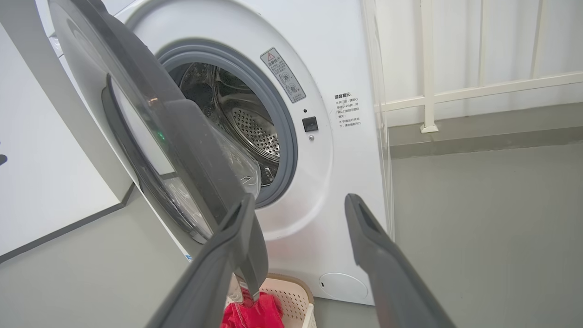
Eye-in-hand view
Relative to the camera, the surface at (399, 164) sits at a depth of 0.942 m.
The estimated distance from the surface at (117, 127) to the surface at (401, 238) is 0.723 m.
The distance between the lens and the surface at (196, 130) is 0.168 m.
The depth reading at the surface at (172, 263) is 0.830 m.
